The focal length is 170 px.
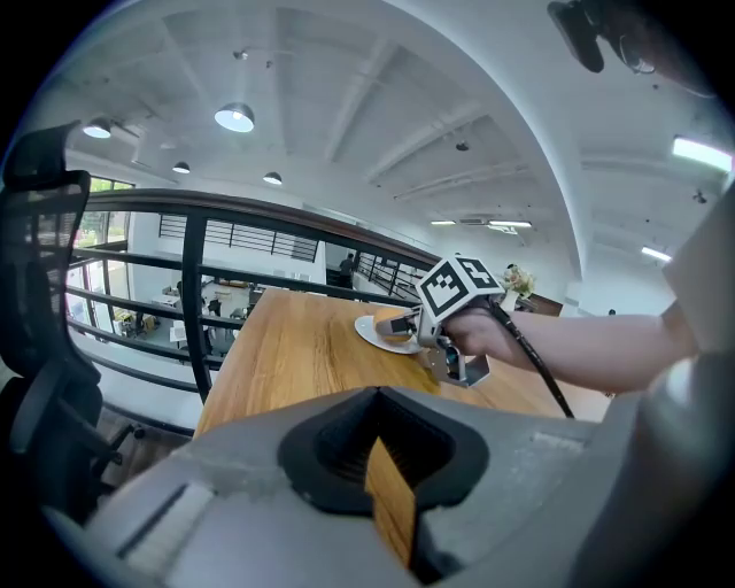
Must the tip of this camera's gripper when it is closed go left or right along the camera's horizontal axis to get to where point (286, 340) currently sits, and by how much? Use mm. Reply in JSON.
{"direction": "left", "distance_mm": 137}

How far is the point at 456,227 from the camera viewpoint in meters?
5.190

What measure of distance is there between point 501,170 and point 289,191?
5645 millimetres

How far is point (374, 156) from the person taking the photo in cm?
391.9

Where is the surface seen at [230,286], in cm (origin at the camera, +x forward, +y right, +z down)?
(437.2, -416.1, -27.4)

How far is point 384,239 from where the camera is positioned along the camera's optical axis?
586 mm

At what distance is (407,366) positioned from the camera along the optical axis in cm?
27.6

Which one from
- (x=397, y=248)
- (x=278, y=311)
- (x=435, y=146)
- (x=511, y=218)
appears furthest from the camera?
(x=511, y=218)

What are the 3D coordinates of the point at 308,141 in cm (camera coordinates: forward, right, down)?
(362.1, -164.7, -415.9)

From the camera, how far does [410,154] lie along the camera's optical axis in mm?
3260

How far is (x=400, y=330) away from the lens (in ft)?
0.885

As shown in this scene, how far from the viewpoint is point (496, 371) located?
1.094ft

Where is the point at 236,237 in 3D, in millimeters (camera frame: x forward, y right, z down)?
(4606, -4279, -1882)

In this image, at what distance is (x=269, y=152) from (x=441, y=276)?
20.477 feet

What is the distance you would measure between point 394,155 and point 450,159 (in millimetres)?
1330

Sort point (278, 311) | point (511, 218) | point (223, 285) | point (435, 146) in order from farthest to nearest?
point (223, 285)
point (511, 218)
point (435, 146)
point (278, 311)

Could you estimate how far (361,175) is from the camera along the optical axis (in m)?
5.088

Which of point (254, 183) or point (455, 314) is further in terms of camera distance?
point (254, 183)

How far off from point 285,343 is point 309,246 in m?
5.967

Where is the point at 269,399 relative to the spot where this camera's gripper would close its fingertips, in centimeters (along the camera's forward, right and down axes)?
(3.7, -11.0, 5.2)

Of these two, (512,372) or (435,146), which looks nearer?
(512,372)

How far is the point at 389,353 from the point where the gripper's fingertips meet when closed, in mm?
203

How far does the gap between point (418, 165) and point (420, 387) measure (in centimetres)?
486.6

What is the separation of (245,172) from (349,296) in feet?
19.956

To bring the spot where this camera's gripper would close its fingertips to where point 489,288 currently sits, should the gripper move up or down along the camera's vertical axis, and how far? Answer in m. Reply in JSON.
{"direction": "up", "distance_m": 0.062}

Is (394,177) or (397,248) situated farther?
(394,177)

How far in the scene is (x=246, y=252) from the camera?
4509 millimetres
